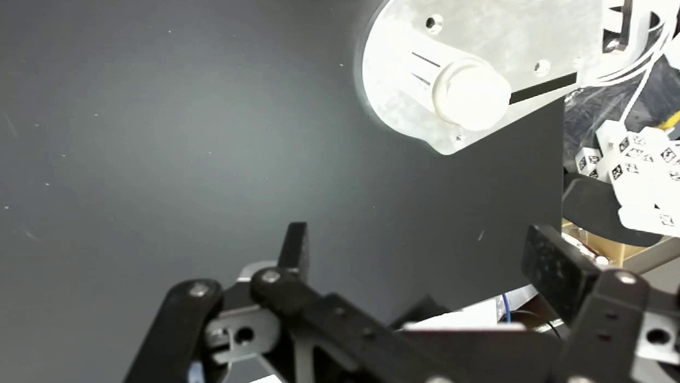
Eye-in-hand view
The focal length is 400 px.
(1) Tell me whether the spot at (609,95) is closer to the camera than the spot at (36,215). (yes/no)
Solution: no
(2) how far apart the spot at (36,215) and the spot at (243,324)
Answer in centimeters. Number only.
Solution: 37.8
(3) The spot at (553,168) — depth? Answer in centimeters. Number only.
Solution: 47.5
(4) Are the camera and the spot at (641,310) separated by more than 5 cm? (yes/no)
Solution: yes
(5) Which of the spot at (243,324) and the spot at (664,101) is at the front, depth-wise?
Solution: spot at (243,324)
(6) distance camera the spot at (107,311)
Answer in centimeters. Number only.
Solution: 45.0
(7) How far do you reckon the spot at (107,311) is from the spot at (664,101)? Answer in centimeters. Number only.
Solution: 88.3
